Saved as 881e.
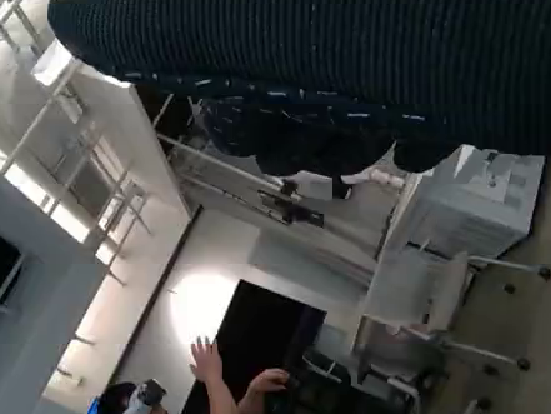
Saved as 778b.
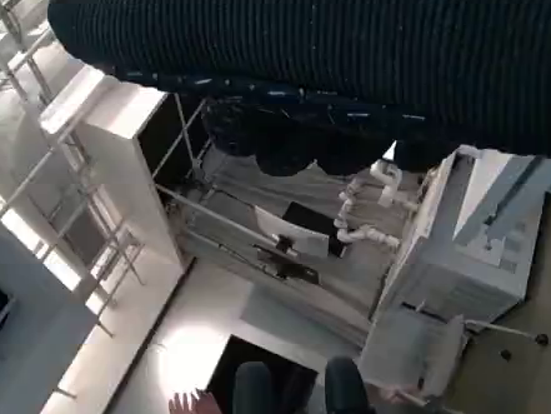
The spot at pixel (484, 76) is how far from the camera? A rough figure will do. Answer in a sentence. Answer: The camera is separated from the spot at pixel (484, 76) by 6 centimetres.
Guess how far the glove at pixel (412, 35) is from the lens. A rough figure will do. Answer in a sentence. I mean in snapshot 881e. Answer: The distance from the camera to the glove at pixel (412, 35) is 7 centimetres.
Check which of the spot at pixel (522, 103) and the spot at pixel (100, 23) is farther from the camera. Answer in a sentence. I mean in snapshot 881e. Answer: Seen from the camera, of the spot at pixel (522, 103) and the spot at pixel (100, 23) the further one is the spot at pixel (100, 23).
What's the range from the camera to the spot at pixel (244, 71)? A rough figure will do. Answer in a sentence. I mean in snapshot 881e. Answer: In camera coordinates, the spot at pixel (244, 71) has a depth of 8 centimetres.
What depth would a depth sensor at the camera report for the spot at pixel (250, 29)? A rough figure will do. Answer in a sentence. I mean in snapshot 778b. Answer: Judging by eye, the spot at pixel (250, 29) is 8 centimetres from the camera.
